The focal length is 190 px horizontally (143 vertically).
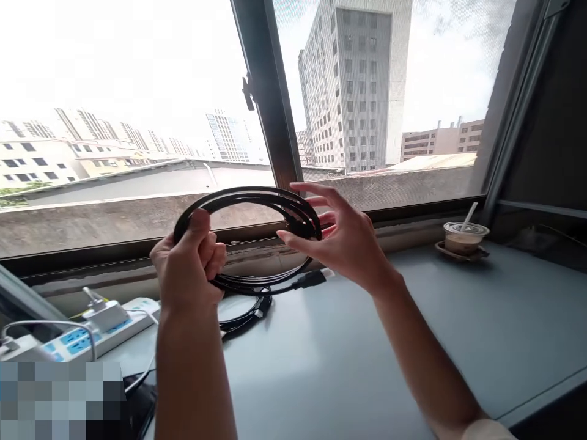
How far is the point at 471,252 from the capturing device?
16.53 inches

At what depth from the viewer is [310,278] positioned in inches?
8.17

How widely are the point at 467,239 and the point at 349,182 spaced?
6.138 ft

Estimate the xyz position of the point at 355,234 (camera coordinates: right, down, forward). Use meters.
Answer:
(0.054, 0.017, 0.159)

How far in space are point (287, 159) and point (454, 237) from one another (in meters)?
0.498

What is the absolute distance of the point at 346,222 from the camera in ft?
0.530

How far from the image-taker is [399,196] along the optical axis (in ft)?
6.814

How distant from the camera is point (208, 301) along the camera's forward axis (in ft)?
0.612

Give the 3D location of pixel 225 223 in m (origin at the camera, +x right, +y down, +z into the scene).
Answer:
(-0.679, 0.053, 2.156)

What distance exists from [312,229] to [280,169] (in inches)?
12.18

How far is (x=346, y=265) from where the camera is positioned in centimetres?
15.8

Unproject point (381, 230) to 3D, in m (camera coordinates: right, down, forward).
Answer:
(0.269, 0.043, 0.549)

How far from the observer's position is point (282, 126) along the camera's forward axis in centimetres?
42.1

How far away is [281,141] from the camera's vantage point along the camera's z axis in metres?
0.435

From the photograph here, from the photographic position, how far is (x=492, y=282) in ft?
1.136
